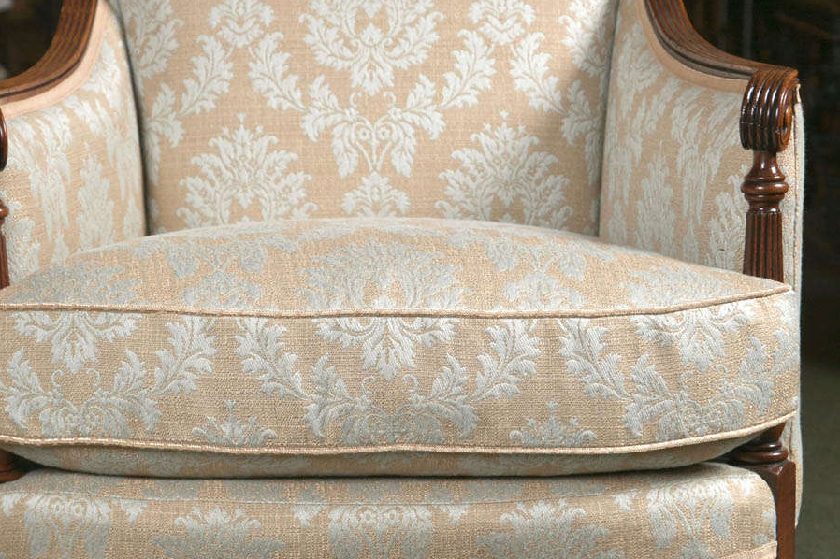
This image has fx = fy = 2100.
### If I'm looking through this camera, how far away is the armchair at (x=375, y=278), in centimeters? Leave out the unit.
158.6

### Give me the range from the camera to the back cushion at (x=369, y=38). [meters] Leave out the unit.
2.041

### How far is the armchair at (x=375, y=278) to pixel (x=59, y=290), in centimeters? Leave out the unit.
24.0

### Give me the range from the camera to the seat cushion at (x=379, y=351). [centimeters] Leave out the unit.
154.2

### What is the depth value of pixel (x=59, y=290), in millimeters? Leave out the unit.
1588

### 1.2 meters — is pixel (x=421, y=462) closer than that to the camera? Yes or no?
No

